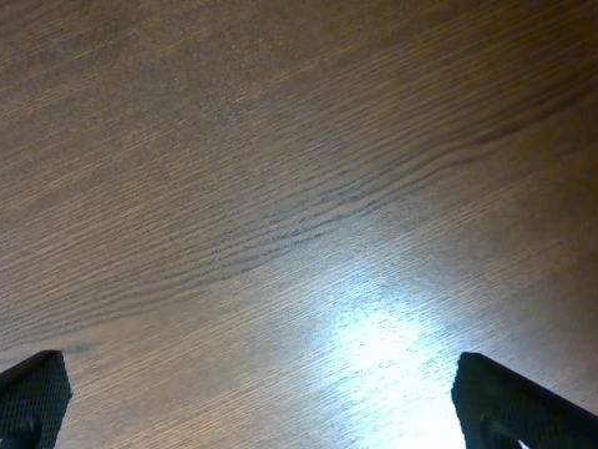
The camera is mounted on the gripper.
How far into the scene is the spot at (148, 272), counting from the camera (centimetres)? roughly 23.3 cm
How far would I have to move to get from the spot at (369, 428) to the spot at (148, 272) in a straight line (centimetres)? roughly 19.3 cm
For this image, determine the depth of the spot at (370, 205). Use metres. roughly 0.257 m
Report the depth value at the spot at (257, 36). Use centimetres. roughly 21.8 cm
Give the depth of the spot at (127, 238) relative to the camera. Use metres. roughly 0.225 m
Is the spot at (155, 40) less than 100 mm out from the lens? no
